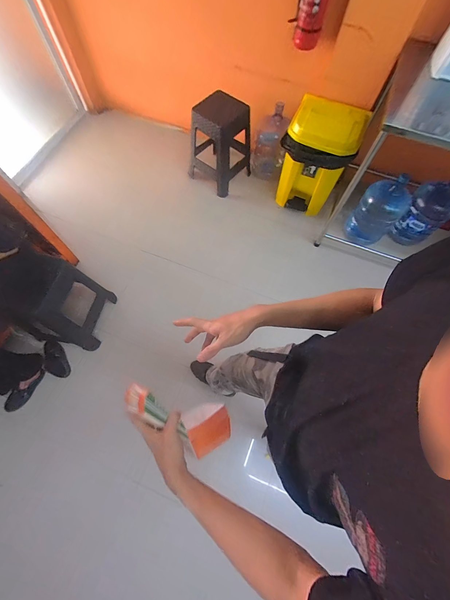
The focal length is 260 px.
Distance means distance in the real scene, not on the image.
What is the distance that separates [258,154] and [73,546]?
121.40 inches

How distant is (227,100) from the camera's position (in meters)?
1.682

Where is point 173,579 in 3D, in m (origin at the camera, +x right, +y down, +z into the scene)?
(-0.380, 2.079, 1.885)

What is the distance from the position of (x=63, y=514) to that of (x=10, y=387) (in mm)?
1030

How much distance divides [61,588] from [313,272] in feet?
9.043

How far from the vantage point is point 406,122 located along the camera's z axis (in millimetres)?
1271

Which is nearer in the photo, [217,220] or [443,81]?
[443,81]

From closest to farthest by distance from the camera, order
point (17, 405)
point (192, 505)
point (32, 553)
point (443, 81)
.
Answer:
1. point (192, 505)
2. point (443, 81)
3. point (17, 405)
4. point (32, 553)

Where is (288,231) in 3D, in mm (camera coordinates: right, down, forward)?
(508, -549, 2041)

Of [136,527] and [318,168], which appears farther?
[136,527]

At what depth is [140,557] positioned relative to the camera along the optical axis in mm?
1839

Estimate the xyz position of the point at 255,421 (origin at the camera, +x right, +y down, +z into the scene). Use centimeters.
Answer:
(17.4, 67.5, 141.1)

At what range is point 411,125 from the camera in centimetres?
127.8

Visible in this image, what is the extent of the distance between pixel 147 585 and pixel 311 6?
142.92 inches

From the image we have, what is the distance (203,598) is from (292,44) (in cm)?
378.5

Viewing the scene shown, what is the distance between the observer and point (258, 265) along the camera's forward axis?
2323mm

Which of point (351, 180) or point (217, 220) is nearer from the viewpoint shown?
point (351, 180)

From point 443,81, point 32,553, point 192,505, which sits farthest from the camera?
point 32,553

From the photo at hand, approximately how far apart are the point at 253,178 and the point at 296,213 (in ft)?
1.562

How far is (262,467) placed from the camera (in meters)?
1.321

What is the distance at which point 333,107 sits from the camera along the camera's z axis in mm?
1428

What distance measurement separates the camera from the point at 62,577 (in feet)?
5.230

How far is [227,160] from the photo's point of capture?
1982 millimetres
